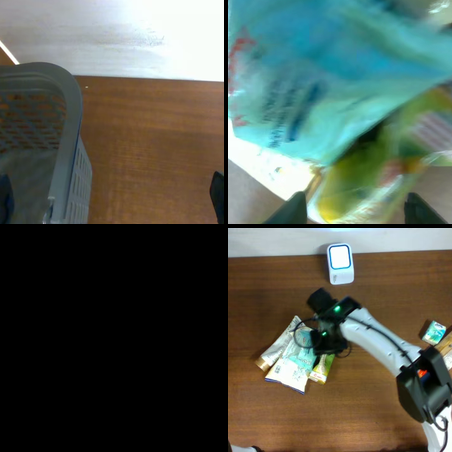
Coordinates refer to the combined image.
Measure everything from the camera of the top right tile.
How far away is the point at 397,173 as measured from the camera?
0.377 ft

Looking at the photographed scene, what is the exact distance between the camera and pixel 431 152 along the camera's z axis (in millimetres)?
111

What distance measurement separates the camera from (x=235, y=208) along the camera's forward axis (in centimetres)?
29.0

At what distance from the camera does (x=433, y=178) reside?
0.555 ft

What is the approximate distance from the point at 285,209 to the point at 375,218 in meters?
0.066

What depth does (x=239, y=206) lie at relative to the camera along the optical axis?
11.21 inches

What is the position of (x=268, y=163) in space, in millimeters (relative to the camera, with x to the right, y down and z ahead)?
(-55, 39, 186)

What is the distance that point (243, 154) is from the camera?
0.625 feet

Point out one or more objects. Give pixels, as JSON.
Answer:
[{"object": "yellow-green packet", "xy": [430, 151]}, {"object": "teal packet", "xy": [334, 72]}]

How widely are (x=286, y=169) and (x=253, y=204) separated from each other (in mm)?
122

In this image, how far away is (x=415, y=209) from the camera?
0.076 meters

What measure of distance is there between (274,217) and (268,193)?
0.197 m

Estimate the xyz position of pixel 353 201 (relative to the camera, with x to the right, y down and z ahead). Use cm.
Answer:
(0.7, 4.6, 12.3)

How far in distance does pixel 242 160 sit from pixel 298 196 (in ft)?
0.413

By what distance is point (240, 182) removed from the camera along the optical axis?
0.868ft
